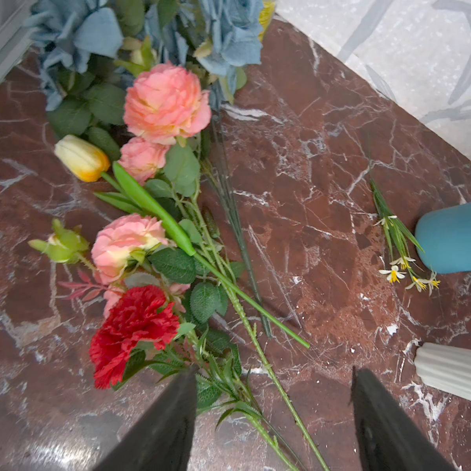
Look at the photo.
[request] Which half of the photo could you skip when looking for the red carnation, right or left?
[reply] Right
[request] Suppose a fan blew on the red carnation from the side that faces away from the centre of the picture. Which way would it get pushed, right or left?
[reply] Right
